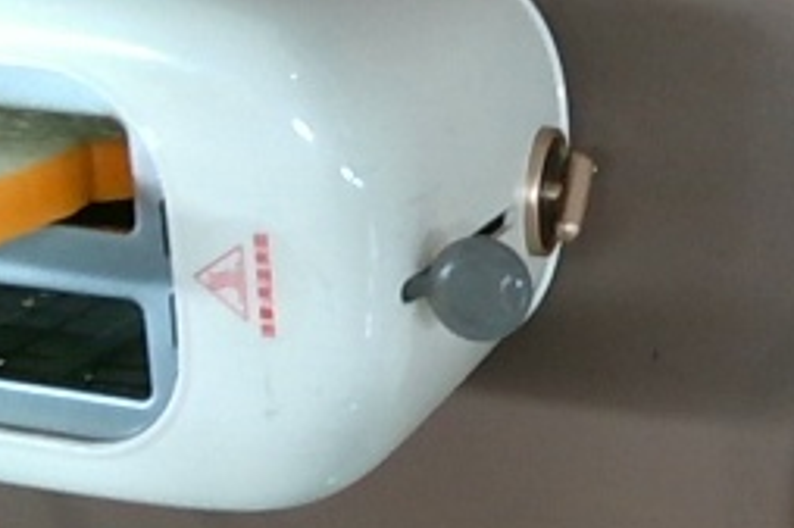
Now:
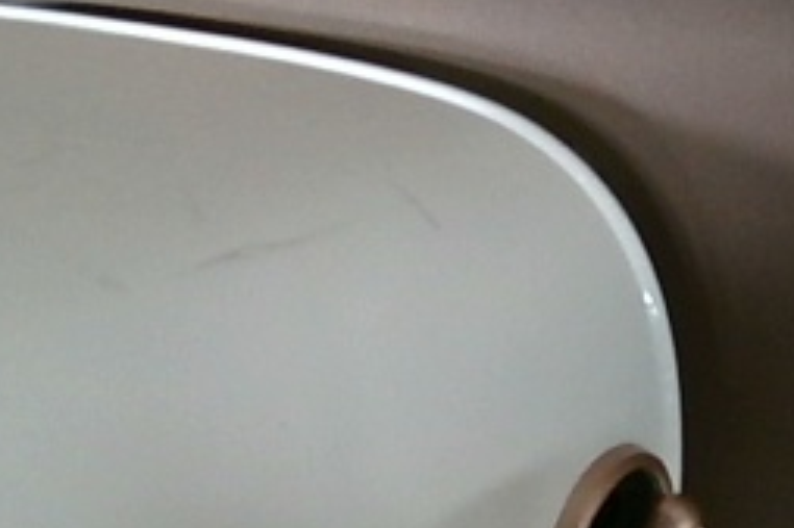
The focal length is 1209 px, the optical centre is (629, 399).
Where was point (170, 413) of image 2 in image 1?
[405, 31]
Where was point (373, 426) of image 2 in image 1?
[472, 61]
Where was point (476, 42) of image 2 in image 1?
out of view
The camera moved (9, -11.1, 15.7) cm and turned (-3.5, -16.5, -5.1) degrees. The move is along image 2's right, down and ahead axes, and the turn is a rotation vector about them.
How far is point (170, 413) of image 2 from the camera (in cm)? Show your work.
In image 1: (405, 31)
Lens distortion: small
With the camera's turn undone = (405, 31) rotated by (3.5, 16.5, 5.1) degrees = (792, -52)
Disparity in x = 792 − 170 = 622 px
Pixels from centre = 792 − 629 = 163 px
Depth = (focal length × move right − pixels from centre × move ahead) ÷ disparity = (1209 × 9 − 163 × 15.7) ÷ 622 = (10881 − 2559.1) ÷ 622 = 8321.9 ÷ 622 = 13.4 cm
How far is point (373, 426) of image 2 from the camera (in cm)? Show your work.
In image 1: (472, 61)
Lens distortion: small
With the camera's turn undone = (472, 61) rotated by (3.5, 16.5, 5.1) degrees = (858, -21)
Disparity in x = 858 − 373 = 485 px
Pixels from centre = 858 − 629 = 229 px
Depth = (focal length × move right − pixels from centre × move ahead) ÷ disparity = (1209 × 9 − 229 × 15.7) ÷ 485 = (10881 − 3595.3) ÷ 485 = 7285.7 ÷ 485 = 15.0 cm
